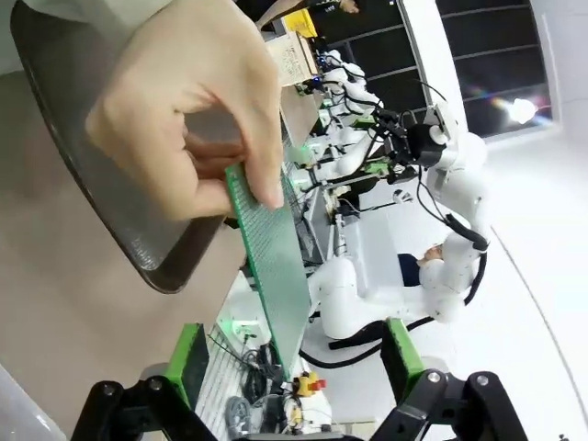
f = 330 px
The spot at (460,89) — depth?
5.08 metres.

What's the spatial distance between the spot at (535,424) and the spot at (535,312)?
1.16 metres.

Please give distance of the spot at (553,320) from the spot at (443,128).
3.07 metres.

